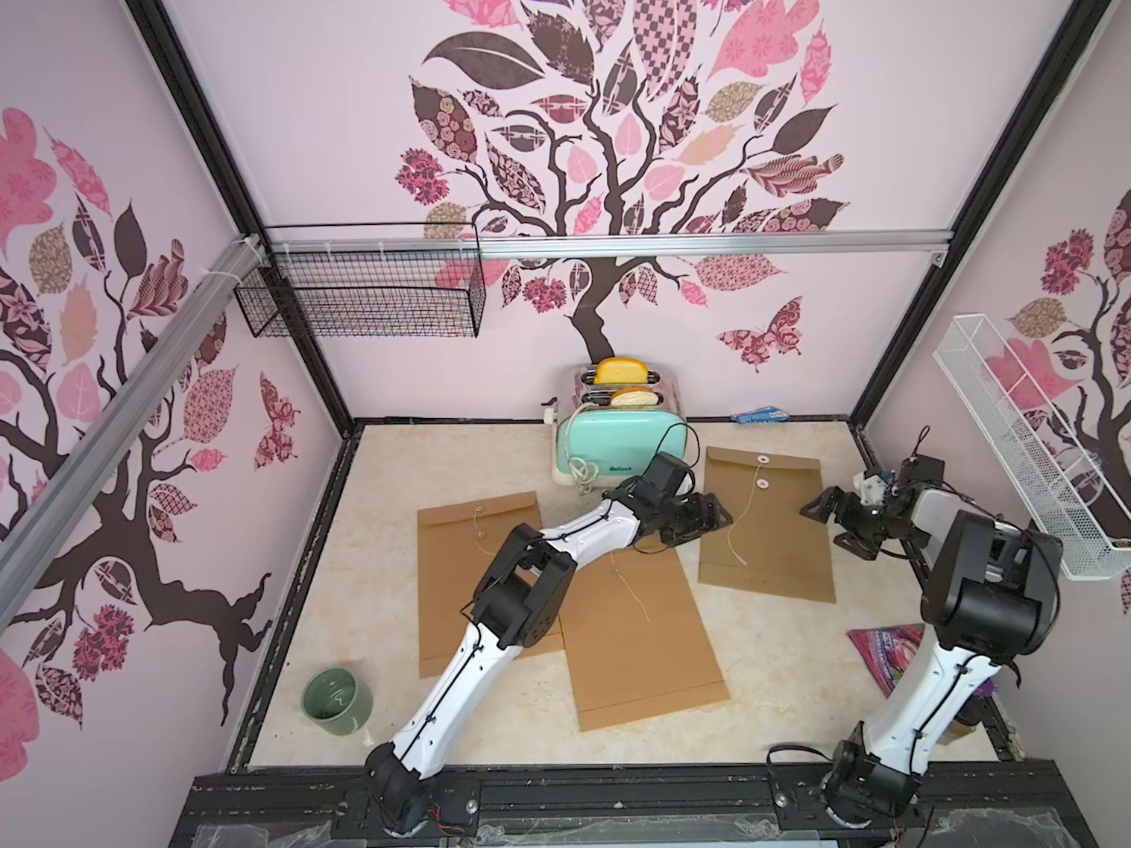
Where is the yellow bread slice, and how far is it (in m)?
(610, 371), 1.044 m
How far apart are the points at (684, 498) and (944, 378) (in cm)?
48.5
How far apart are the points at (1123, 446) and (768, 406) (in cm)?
63.3
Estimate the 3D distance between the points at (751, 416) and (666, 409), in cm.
32.6
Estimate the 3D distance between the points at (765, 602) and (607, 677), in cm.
31.6
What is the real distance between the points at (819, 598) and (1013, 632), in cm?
43.0
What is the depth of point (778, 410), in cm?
123.4
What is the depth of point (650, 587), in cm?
96.0
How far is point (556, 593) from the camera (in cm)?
64.0
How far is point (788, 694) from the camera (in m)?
0.854
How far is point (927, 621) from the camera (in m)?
0.565
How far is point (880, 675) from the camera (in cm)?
85.1
